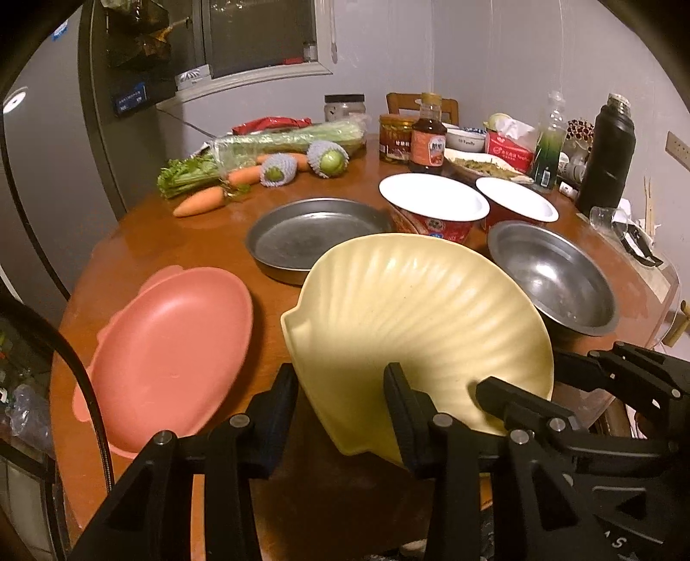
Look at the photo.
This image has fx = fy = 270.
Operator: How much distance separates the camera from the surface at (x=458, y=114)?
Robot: 104.9 cm
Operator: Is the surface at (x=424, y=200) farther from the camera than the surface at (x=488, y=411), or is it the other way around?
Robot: The surface at (x=424, y=200)
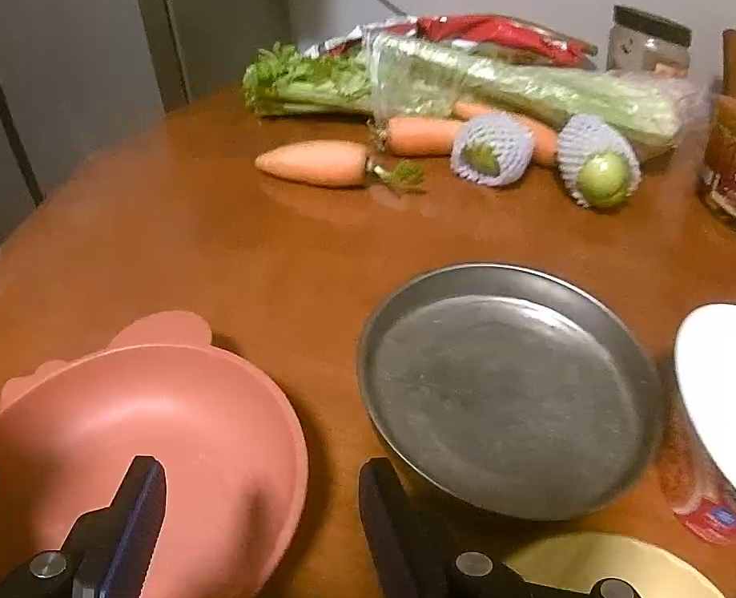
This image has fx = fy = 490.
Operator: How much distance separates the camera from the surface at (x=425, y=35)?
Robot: 40.6 cm
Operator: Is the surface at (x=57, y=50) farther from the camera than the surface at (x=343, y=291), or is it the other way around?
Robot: The surface at (x=57, y=50)
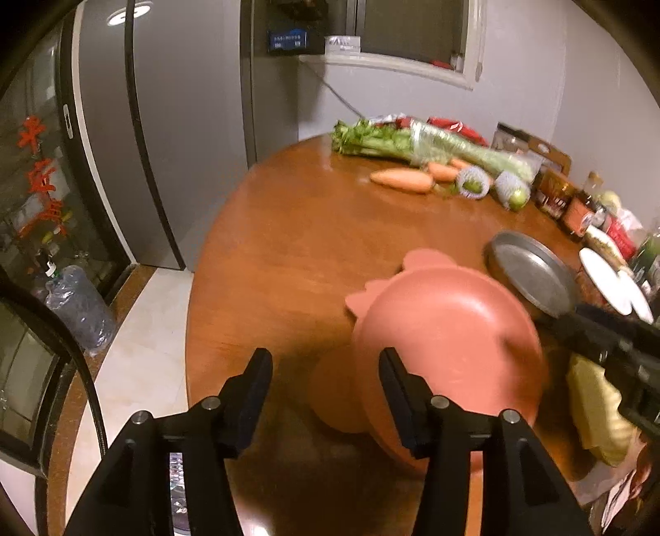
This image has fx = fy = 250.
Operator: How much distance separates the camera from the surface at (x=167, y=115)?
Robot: 59.5 cm
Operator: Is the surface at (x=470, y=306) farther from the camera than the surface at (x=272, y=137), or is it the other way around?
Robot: The surface at (x=272, y=137)
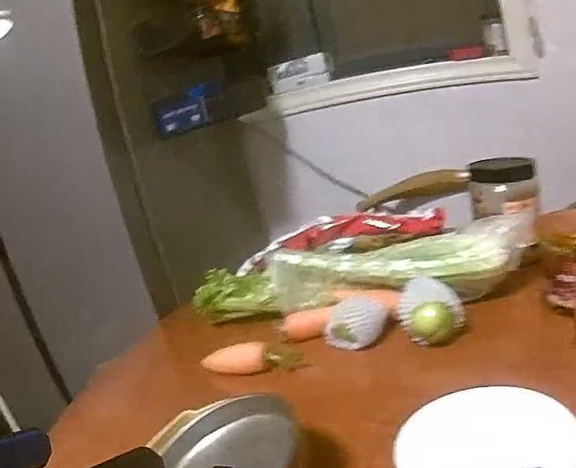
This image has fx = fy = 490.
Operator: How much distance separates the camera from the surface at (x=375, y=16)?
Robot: 143.3 cm
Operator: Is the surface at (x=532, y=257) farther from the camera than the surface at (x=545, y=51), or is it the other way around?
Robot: The surface at (x=545, y=51)
